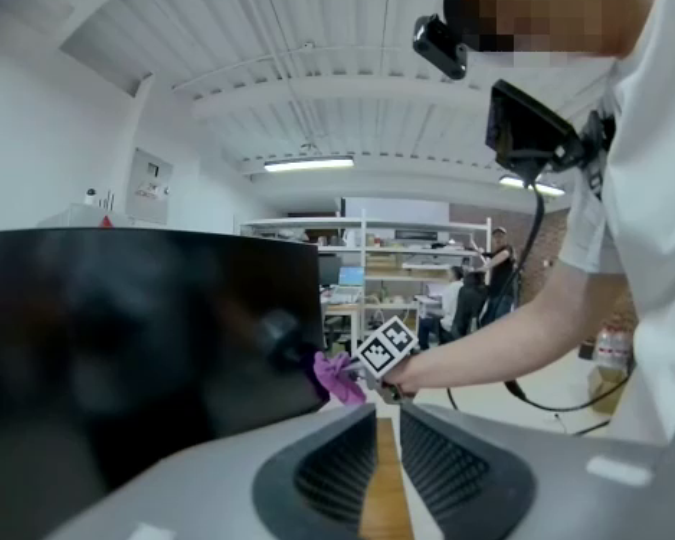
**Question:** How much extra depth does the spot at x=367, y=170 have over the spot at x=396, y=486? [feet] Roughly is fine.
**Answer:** 10 ft.

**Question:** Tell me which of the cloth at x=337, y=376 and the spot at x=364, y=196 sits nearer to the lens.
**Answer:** The cloth at x=337, y=376.

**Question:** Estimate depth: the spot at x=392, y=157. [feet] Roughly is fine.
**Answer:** 10 ft.

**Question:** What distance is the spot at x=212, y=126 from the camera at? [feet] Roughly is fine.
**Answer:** 7 ft.

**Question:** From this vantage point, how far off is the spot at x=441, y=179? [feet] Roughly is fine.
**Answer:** 10 ft.

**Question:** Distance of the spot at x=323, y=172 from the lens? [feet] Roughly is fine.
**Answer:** 11 ft.

